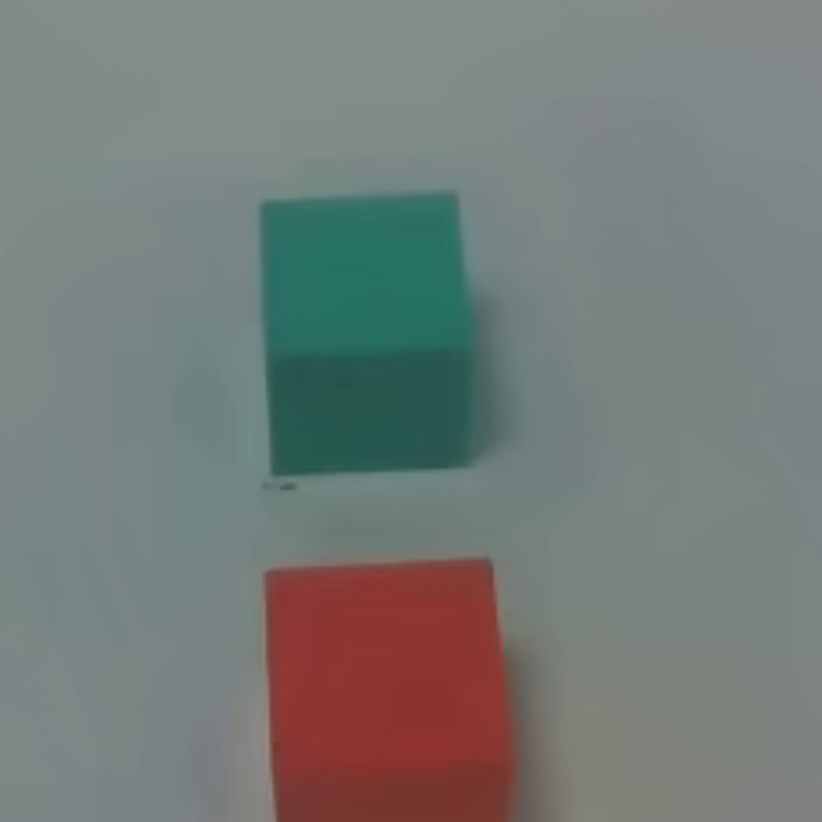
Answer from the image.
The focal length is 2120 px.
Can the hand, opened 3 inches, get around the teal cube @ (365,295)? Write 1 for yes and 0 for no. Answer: 1
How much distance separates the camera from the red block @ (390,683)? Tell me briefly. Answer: Roughly 14.0 inches.
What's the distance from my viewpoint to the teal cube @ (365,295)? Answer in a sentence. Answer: Its depth is about 15.9 inches.
